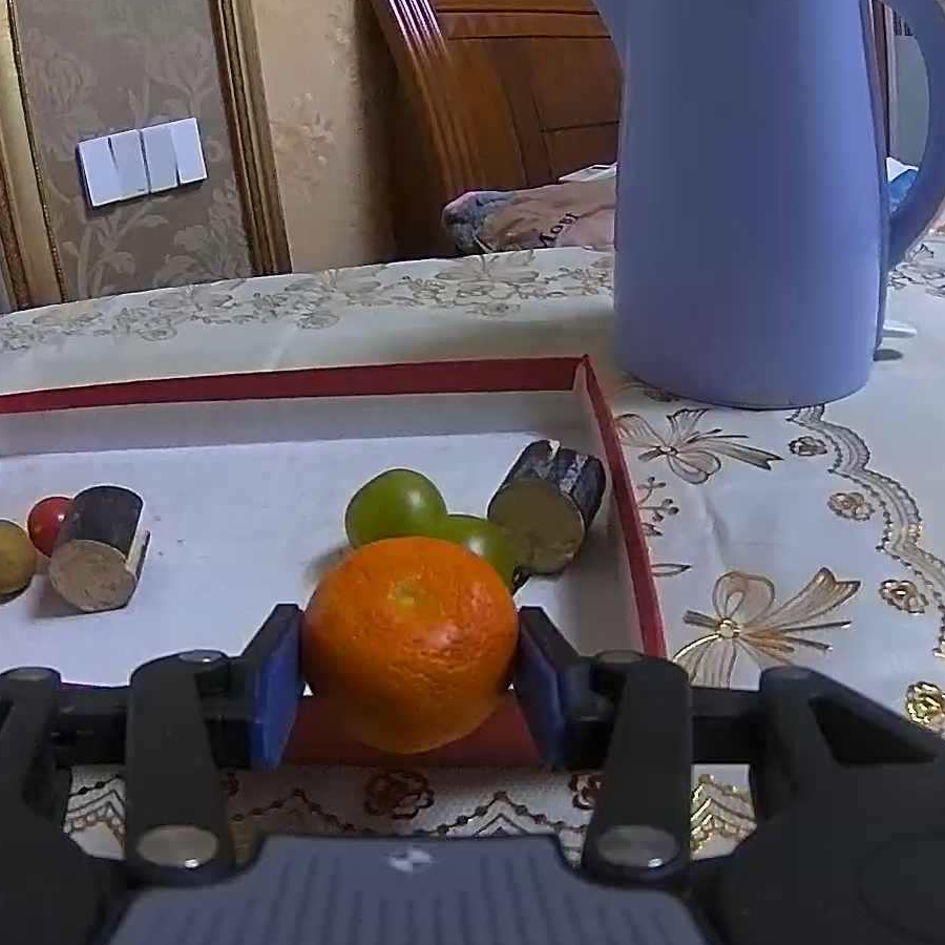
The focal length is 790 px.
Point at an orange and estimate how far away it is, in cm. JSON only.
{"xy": [408, 635], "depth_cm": 12.4}
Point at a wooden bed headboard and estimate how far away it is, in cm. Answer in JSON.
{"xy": [508, 81], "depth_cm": 126.8}
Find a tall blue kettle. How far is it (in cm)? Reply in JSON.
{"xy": [758, 232], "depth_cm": 32.9}
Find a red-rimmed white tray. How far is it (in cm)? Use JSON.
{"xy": [246, 469], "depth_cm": 34.7}
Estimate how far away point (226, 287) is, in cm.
64.9
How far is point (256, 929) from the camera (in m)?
0.05
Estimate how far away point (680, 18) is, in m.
0.31
